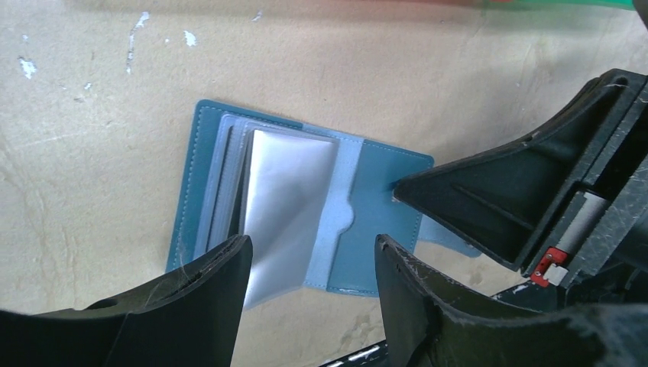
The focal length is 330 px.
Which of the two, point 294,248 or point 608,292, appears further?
point 608,292

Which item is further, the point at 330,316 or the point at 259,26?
the point at 330,316

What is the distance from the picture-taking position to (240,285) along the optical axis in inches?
4.96

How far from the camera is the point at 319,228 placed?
21.4cm

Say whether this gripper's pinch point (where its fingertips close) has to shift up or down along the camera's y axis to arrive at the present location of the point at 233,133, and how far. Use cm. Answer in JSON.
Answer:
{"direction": "up", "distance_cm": 5.5}

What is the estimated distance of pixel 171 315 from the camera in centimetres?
7.1

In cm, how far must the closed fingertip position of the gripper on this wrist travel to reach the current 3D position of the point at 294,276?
6.9

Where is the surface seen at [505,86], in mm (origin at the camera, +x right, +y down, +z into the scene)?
(129, -73, 238)

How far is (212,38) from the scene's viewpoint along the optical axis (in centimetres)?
16.9

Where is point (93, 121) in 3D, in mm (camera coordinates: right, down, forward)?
(-116, -32, 160)

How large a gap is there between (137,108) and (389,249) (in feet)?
0.46

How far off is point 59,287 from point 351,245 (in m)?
0.17

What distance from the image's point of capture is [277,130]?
0.18m

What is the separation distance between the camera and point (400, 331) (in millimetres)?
98

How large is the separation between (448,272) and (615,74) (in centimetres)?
17.5

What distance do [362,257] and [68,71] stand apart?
0.20m

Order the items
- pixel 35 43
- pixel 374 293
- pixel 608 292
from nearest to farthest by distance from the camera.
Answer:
pixel 35 43 < pixel 374 293 < pixel 608 292

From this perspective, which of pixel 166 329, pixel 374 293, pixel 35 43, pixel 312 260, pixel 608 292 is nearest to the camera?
pixel 166 329

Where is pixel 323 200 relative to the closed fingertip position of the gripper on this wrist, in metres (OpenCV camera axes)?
(0.004, -0.016, 0.060)

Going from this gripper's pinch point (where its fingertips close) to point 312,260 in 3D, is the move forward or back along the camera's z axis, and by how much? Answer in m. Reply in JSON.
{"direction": "forward", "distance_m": 0.071}

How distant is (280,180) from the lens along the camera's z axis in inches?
6.83

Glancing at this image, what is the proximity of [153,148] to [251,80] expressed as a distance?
0.207 ft

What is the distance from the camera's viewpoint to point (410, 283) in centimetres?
8.8

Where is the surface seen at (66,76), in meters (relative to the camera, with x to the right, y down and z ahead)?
(-0.123, -0.052, 0.152)

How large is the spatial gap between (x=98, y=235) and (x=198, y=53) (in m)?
0.11

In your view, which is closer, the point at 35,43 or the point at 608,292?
the point at 35,43

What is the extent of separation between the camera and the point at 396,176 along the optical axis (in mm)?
224
